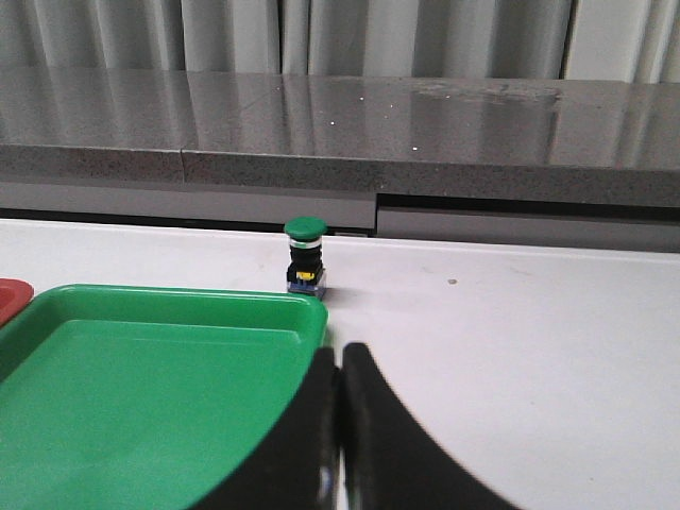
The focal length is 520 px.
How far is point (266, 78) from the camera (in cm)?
107.2
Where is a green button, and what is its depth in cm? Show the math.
Position in the image: (305, 227)
Endpoints: (284, 228), (326, 228)
Size in the image = 326 - 284 = 42 px
Physical size ~ 3.7 cm
Depth = focal length * physical size / size in the image = 520 * 3.7 / 42 = 45.8 cm
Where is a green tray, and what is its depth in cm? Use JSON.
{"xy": [140, 392], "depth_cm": 37.5}
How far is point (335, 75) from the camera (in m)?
1.10
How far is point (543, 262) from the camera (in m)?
0.55
